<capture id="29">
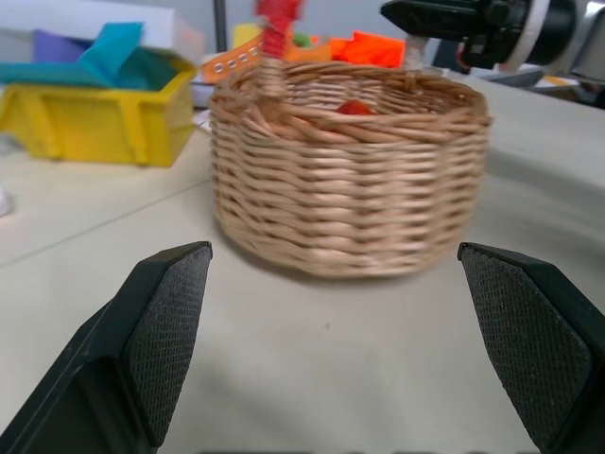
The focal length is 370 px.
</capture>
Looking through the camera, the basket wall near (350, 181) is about 8 inches away.
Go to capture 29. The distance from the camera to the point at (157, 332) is 3 inches.
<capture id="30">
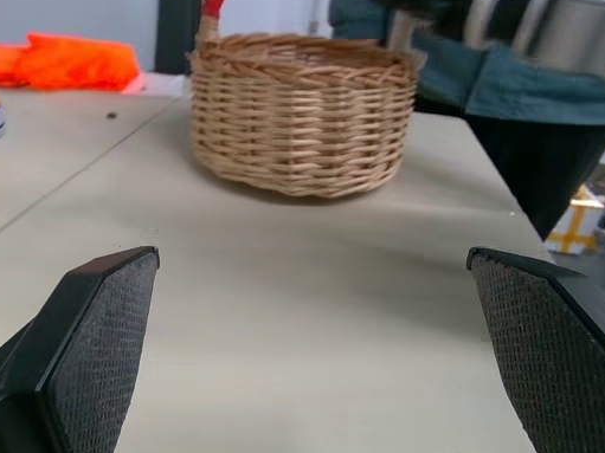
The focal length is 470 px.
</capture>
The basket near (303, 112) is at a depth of 13 inches.
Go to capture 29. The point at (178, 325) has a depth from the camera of 3 inches.
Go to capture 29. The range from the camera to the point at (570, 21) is 11 inches.
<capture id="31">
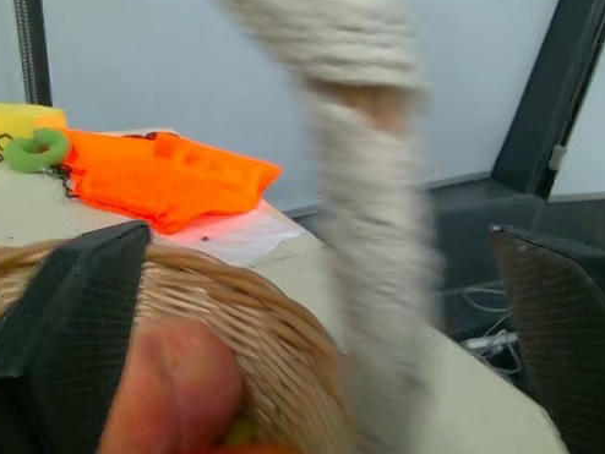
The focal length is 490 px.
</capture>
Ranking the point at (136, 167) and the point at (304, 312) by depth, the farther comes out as the point at (136, 167).
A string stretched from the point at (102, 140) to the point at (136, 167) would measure 3 inches.
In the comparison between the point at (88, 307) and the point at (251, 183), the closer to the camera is the point at (88, 307).
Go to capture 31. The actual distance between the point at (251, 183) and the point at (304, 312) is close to 13 inches.
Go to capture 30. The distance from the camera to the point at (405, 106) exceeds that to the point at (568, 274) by 12 inches.
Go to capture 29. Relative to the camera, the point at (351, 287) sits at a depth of 10 inches.
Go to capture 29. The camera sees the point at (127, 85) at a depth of 14 inches.
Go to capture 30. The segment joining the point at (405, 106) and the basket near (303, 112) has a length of 4 inches.
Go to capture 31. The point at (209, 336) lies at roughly 8 inches from the camera.
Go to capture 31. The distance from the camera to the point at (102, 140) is 22 inches.
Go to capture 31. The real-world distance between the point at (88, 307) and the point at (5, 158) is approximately 21 inches.
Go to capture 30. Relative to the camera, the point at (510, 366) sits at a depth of 3 inches.
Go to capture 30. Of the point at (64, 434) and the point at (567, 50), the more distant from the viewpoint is the point at (567, 50).
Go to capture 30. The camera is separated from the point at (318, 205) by 15 inches.
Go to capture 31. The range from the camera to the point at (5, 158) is 20 inches.
